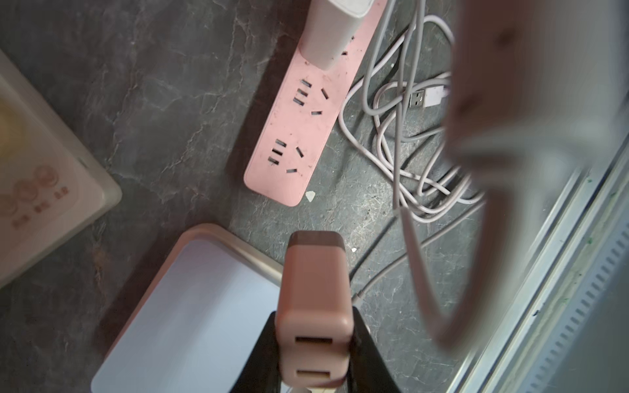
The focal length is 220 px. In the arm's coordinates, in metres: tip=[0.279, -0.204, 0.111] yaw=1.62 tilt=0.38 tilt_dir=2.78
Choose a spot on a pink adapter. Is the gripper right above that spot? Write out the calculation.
Pink adapter: at (314, 299)
Going straight down, the gripper lands at: (312, 320)
Offset right in the picture ≈ -0.003 m
Offset up in the picture ≈ 0.020 m
Picture right, in the arm's axes = (cos(yaw), sin(yaw)) = (cos(1.62), sin(1.62)) = (-0.049, 0.999)
Picture up, in the arm's axes = (-sin(yaw), cos(yaw)) = (-0.999, -0.049)
Move = offset right × picture right + offset up × picture up = -0.003 × (-0.049, 0.999) + 0.020 × (-0.999, -0.049) = (-0.020, -0.004) m
Goal = tip + move = (0.279, -0.204) + (-0.020, -0.004) = (0.259, -0.208) m
Distance to move = √((-0.020)² + (-0.004)²) = 0.02040 m
Lined up (within 0.02 m)? 0.02040 ≥ 0.02, so no
